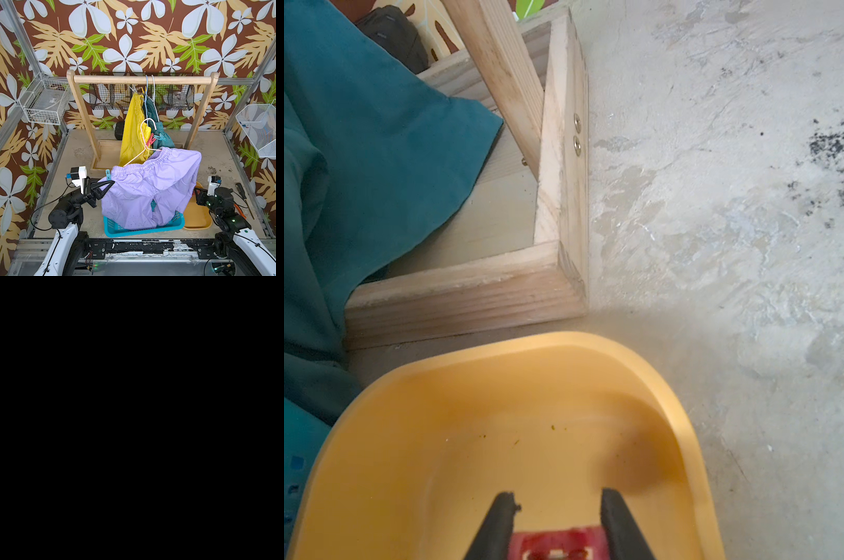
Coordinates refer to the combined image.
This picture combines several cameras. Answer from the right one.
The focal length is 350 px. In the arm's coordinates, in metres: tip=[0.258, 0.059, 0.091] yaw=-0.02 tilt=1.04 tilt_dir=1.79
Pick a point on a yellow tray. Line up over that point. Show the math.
Yellow tray: at (435, 433)
Spot straight below the gripper: (621, 520)
Error right in the picture ≈ -0.095 m
Error up in the picture ≈ 0.038 m
Picture right, in the arm's axes = (cos(yaw), sin(yaw)) = (cos(-0.02), sin(-0.02)) = (1.000, -0.020)
Picture up, in the arm's axes = (-sin(yaw), cos(yaw)) = (0.020, 1.000)
Move = error right * picture right + error up * picture up = -0.095 * (1.000, -0.020) + 0.038 * (0.020, 1.000) = (-0.094, 0.040) m
Target = tip + move = (0.258, 0.059) + (-0.094, 0.040) = (0.164, 0.099) m
Length of the move = sqrt((-0.094)^2 + 0.040^2) = 0.102 m
Lined up before moving (within 0.02 m)? 0.102 >= 0.02, so no
